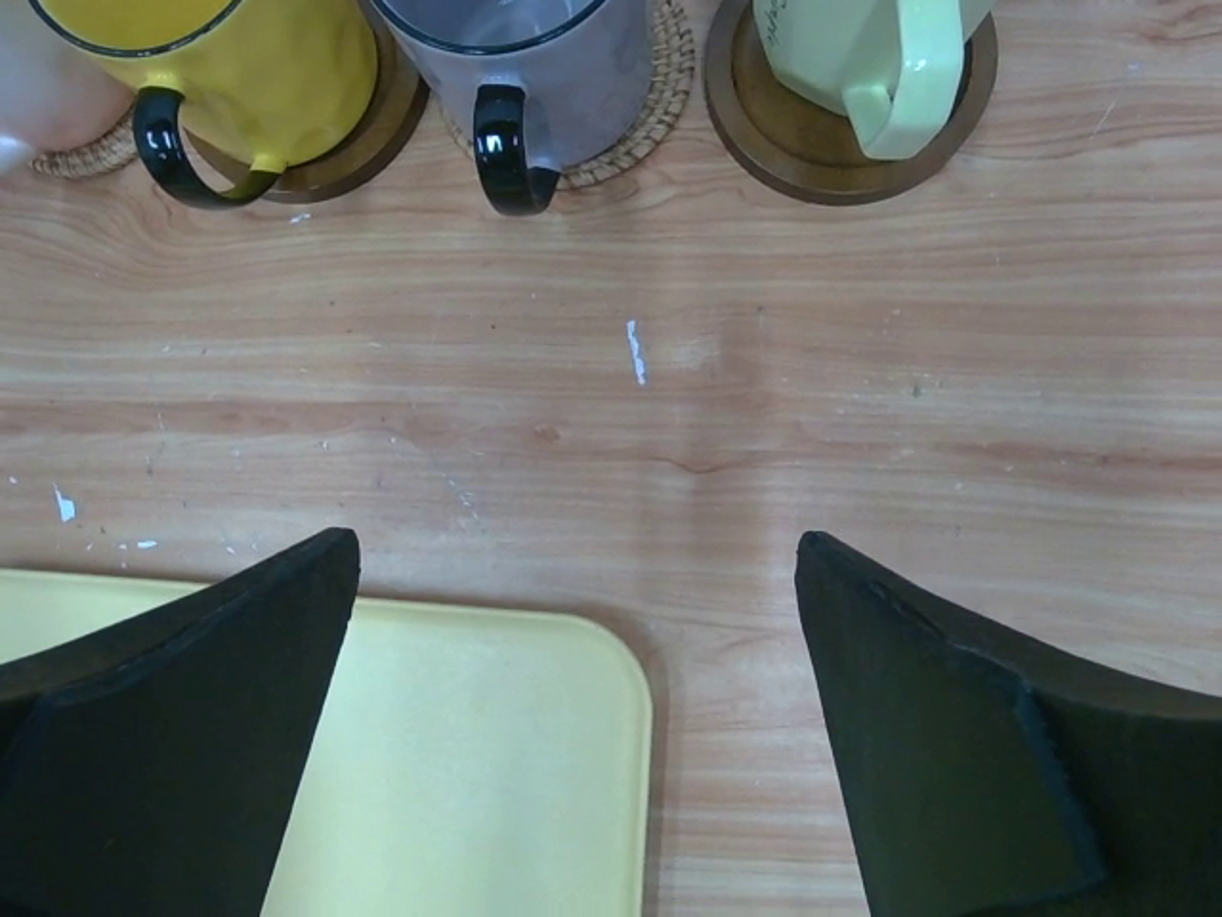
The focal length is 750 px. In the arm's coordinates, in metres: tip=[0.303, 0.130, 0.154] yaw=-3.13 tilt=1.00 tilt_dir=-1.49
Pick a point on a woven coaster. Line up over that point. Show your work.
Woven coaster: pixel (655, 123)
Spot straight below the gripper: (628, 549)
Gap right in the picture ≈ 0.013 m
Gap up in the picture ≈ 0.169 m
Picture right, in the arm's axes = (cos(yaw), sin(yaw)) = (cos(-3.13), sin(-3.13)) = (-1.000, -0.012)
Picture up, in the arm's axes = (-sin(yaw), cos(yaw)) = (0.012, -1.000)
Move = gap right × picture right + gap up × picture up = 0.013 × (-1.000, -0.012) + 0.169 × (0.012, -1.000) = (-0.011, -0.169) m
Goal = tip + move = (0.303, 0.130) + (-0.011, -0.169) = (0.292, -0.039) m
Distance to move = √((-0.011)² + (-0.169)²) = 0.169 m
Lined up to begin with (within 0.02 m)? 0.169 ≥ 0.02, so no
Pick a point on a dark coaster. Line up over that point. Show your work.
Dark coaster: pixel (799, 148)
Spot straight below the gripper: (628, 549)
Gap right in the picture ≈ 0.068 m
Gap up in the picture ≈ 0.152 m
Picture right, in the arm's axes = (cos(yaw), sin(yaw)) = (cos(-3.13), sin(-3.13)) = (-1.000, -0.012)
Picture up, in the arm's axes = (-sin(yaw), cos(yaw)) = (0.012, -1.000)
Move = gap right × picture right + gap up × picture up = 0.068 × (-1.000, -0.012) + 0.152 × (0.012, -1.000) = (-0.066, -0.153) m
Goal = tip + move = (0.303, 0.130) + (-0.066, -0.153) = (0.237, -0.023) m
Distance to move = √((-0.066)² + (-0.153)²) = 0.167 m
Lined up to begin with (within 0.02 m)? 0.167 ≥ 0.02, so no
